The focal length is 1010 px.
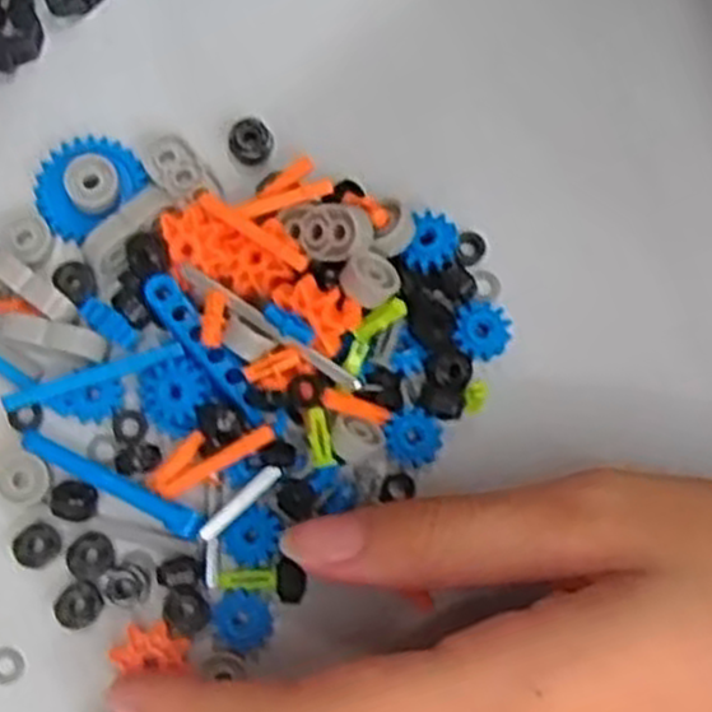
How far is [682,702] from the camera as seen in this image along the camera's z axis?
172mm

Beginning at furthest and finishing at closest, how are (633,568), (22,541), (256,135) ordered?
1. (256,135)
2. (22,541)
3. (633,568)

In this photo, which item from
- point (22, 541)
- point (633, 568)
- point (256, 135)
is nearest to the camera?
point (633, 568)

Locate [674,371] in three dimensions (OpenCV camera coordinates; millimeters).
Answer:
(75, 4, 249)

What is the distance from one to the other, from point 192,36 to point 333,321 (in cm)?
8.7

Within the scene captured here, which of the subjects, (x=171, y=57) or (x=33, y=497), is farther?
(x=171, y=57)

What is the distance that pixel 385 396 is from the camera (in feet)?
0.755

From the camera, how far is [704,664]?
0.173 meters

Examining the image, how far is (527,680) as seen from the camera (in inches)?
6.65

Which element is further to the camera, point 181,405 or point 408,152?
point 408,152

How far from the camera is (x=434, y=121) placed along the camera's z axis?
261mm

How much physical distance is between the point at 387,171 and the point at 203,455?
8.4 cm

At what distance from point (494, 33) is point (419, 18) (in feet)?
0.064

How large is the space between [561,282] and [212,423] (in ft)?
0.298

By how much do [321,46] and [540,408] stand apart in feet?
0.350

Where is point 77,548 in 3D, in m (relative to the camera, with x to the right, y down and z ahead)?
(-0.062, 0.043, 0.217)

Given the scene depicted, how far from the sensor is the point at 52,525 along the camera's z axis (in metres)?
0.218

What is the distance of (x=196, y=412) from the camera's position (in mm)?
220

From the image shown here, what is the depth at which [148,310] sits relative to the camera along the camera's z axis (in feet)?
0.749

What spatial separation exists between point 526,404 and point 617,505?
0.168 feet

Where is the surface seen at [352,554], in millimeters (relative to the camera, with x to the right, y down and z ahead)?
(-1, 40, 204)

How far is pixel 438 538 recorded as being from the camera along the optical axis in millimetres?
200

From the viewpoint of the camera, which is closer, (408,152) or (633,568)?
(633,568)
